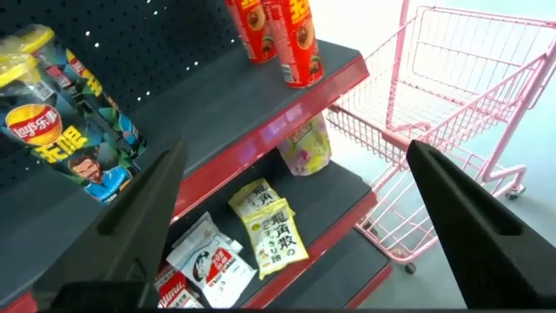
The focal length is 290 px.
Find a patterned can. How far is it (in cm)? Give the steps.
Location: (62, 136)
Endpoints: (31, 152), (75, 109)
Size in the image = sqrt((75 - 31)^2 + (152 - 109)^2) = 62 px
Real size: about 6.2 cm
Depth = focal length * real size / size in the image = 290 * 6.2 / 62 = 29.0 cm
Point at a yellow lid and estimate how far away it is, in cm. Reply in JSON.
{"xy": [18, 64], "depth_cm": 26.6}
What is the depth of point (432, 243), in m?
1.05
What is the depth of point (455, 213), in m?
0.09
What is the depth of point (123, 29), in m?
0.55
